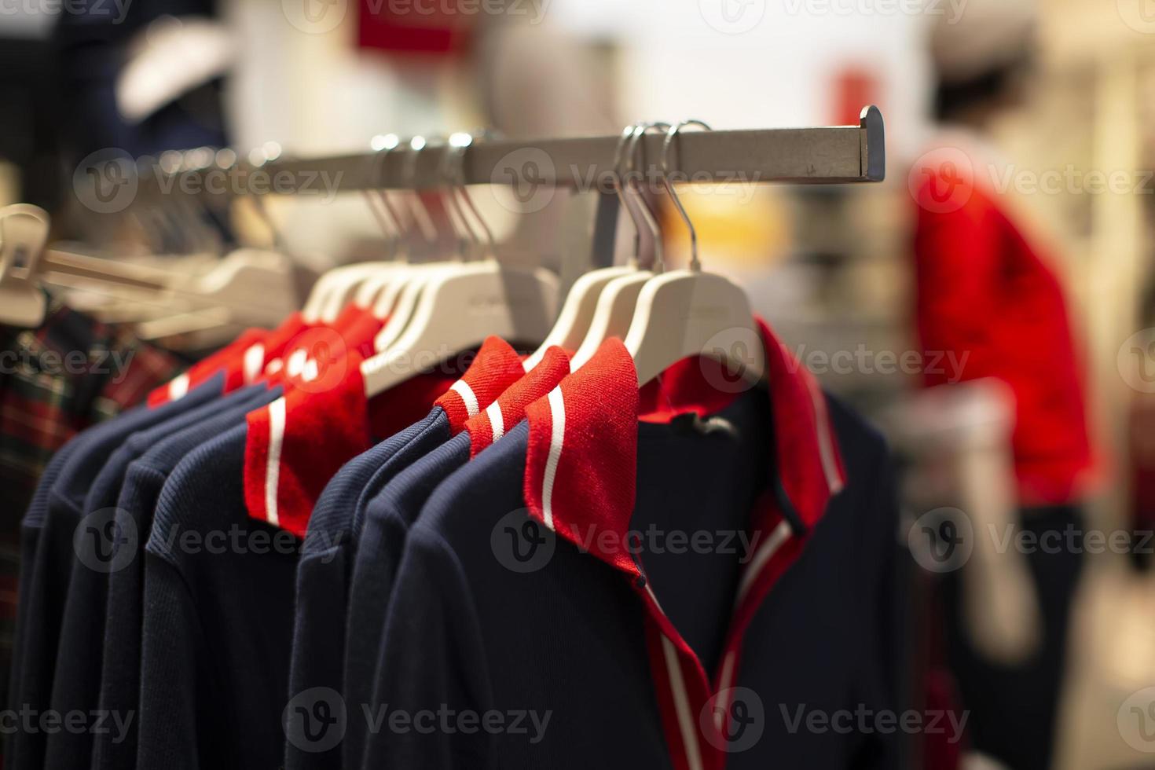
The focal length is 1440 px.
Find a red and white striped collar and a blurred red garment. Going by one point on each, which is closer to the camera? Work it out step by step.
Red and white striped collar: pixel (610, 445), depth ≈ 104.0 cm
Blurred red garment: pixel (997, 317), depth ≈ 207.9 cm
Depths: 104.0 < 207.9
Answer: red and white striped collar
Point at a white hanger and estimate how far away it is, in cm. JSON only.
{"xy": [692, 309], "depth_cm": 114.1}
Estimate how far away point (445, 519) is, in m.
0.95
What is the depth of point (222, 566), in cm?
106.9
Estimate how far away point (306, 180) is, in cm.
138.1
